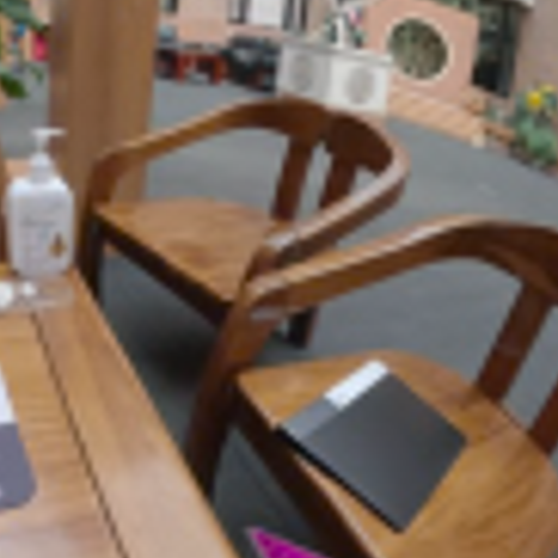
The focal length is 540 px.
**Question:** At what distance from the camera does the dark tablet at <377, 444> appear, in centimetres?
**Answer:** Estimated at 77.5 centimetres.

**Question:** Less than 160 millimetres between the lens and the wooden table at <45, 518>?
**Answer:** no

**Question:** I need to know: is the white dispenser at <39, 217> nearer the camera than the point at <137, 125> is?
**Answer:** yes

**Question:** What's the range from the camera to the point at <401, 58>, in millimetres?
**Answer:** Maybe 7726 millimetres.

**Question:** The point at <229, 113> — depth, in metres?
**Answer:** Roughly 1.540 metres from the viewpoint.

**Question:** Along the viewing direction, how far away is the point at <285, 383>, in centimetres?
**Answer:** Maybe 86.3 centimetres.

